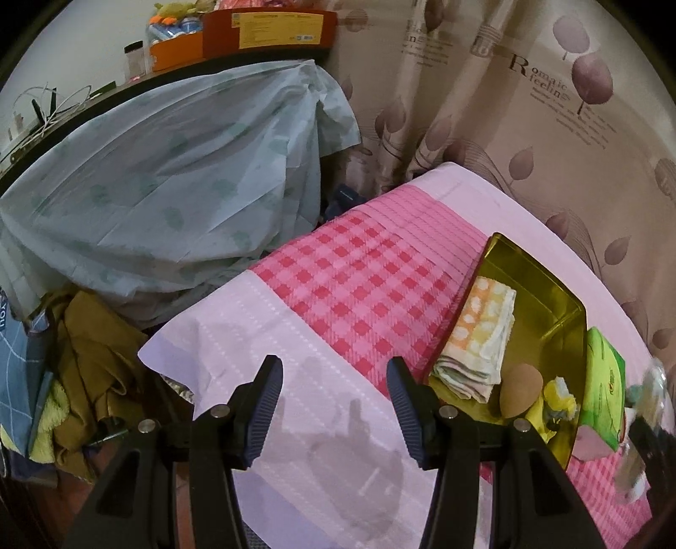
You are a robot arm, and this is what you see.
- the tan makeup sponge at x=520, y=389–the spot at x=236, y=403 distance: 22.3 centimeters.
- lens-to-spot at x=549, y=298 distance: 25.8 centimeters.
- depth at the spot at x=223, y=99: 41.4 centimeters.
